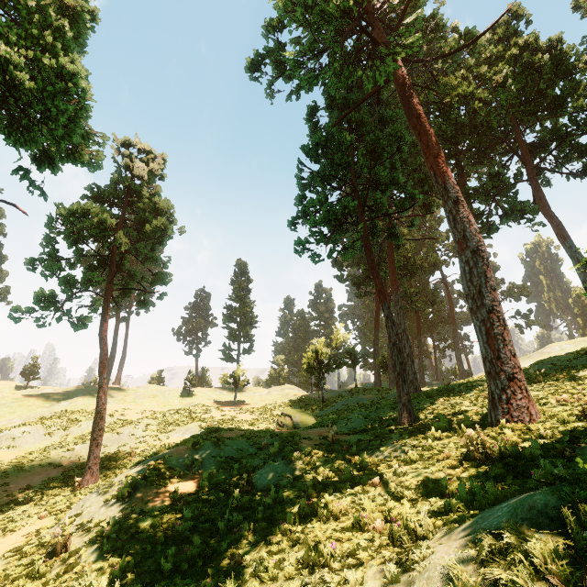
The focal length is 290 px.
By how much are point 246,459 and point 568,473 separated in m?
12.1

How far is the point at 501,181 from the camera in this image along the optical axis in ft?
75.1

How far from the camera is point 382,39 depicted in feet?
58.0

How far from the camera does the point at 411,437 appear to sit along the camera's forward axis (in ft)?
36.0

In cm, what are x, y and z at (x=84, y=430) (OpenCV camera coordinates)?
(-1881, 1236, 2645)

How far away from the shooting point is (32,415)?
29.5 m

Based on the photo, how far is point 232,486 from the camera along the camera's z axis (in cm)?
1086

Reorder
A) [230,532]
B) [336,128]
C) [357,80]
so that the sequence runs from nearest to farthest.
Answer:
[230,532] → [336,128] → [357,80]

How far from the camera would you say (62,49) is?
11.5 m

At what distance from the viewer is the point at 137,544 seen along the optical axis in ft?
26.9

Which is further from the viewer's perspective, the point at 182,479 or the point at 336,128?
the point at 336,128

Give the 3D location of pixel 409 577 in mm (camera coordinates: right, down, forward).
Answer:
(1426, 3489, 3607)

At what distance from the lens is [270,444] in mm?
14656

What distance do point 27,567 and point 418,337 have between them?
45708 mm

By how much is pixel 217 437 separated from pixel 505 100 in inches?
1169

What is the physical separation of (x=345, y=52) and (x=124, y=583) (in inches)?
1145

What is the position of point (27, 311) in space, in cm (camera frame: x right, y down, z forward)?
(-1367, 92, 1505)

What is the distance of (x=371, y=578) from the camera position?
4.13 meters

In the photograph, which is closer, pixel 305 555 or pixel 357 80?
pixel 305 555

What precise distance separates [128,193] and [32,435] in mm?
21367

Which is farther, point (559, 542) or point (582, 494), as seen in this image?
point (582, 494)

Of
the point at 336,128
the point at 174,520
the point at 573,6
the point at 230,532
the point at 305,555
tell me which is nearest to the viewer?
the point at 305,555

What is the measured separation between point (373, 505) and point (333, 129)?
53.3ft
